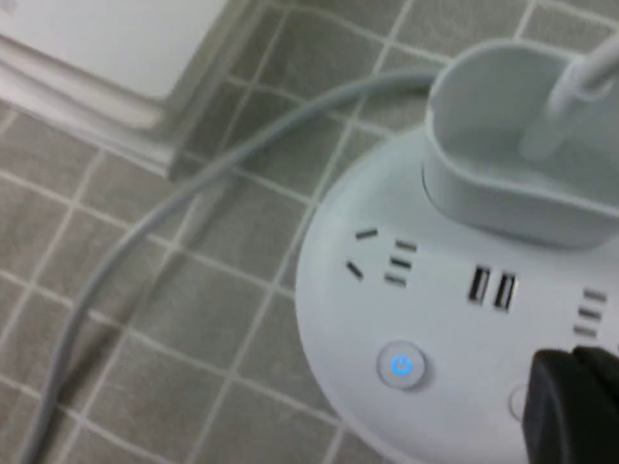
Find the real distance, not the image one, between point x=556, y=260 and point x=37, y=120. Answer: 21.8 cm
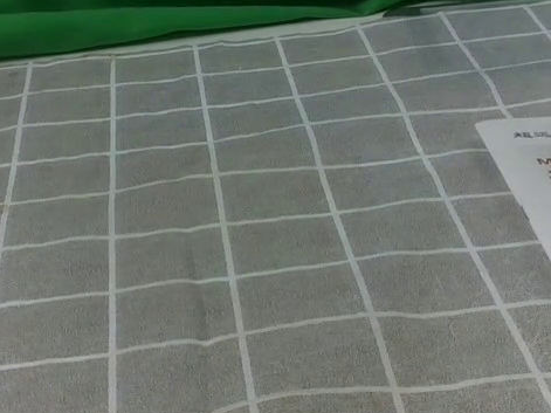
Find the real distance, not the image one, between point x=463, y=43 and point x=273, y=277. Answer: 21.9 cm
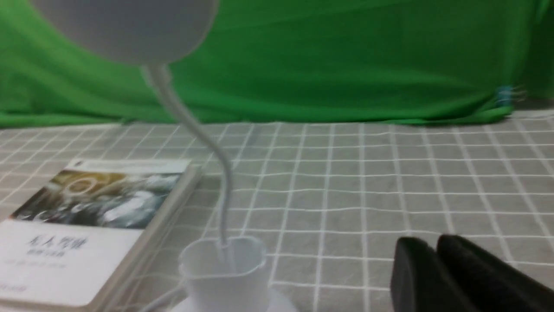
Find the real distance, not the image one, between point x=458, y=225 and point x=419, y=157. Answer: 13.9 cm
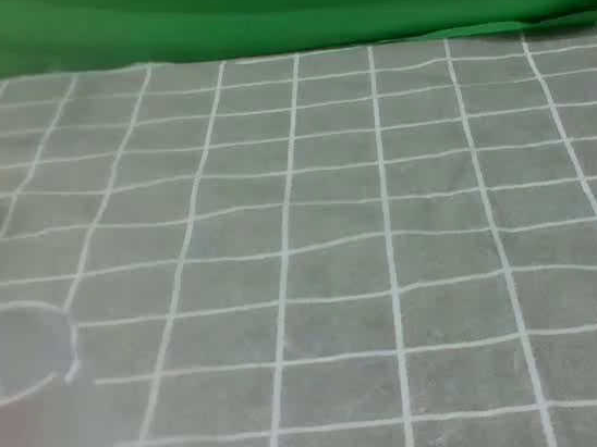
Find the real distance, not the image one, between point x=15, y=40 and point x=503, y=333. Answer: 40.7 cm
